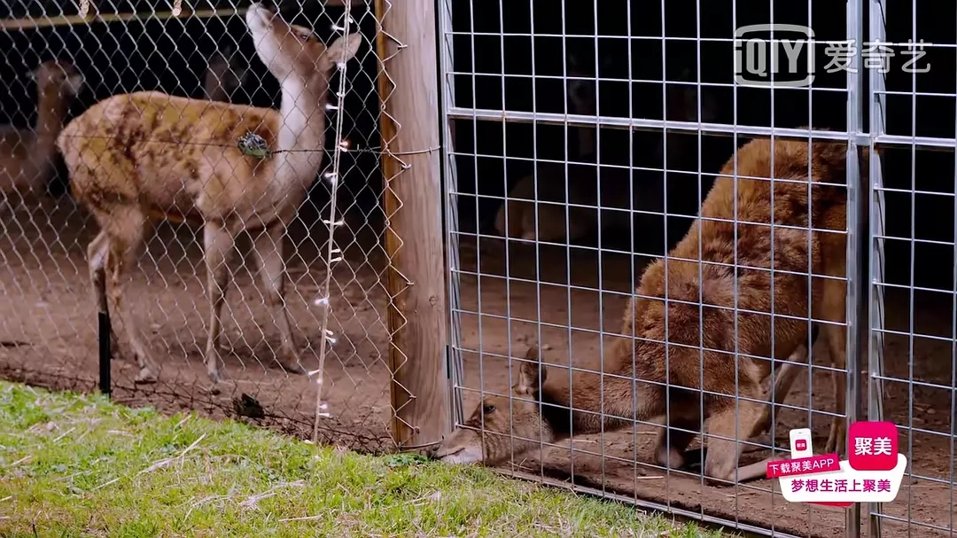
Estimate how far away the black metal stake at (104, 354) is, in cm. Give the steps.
Edges: (104, 312), (105, 395)
Actual size ≈ 39.1 cm
Size in the image = √((105 - 104)² + (395 - 312)²) = 83 px
Focal length ≈ 1140 px
Distance from the camera = focal length · actual size / size in the image = 1140 · 39.1 / 83 = 537.0 cm
